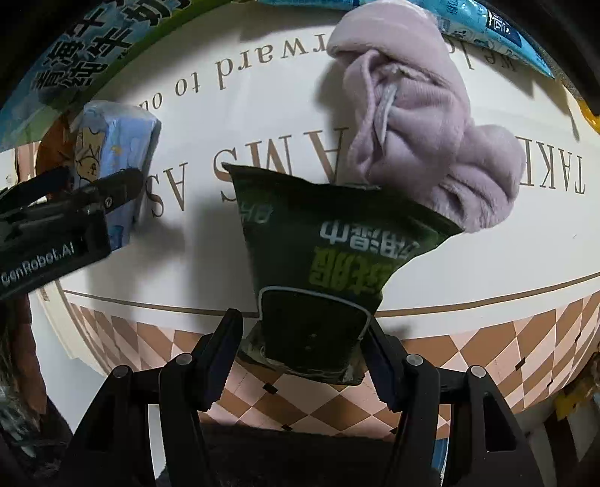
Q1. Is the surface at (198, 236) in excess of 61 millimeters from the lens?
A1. Yes.

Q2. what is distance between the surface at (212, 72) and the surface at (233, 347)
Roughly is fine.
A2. 139 millimeters.

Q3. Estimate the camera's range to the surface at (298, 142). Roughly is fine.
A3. 96 millimeters.

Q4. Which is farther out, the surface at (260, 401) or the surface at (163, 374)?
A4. The surface at (260, 401).

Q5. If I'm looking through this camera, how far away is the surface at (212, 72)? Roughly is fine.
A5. 88 millimeters.

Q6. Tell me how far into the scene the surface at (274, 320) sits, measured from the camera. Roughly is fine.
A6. 94 millimeters.

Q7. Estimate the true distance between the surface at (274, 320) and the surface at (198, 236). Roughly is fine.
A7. 68 millimeters.

